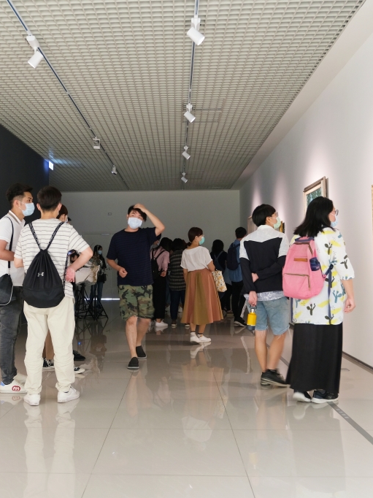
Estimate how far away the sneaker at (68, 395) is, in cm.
439.4
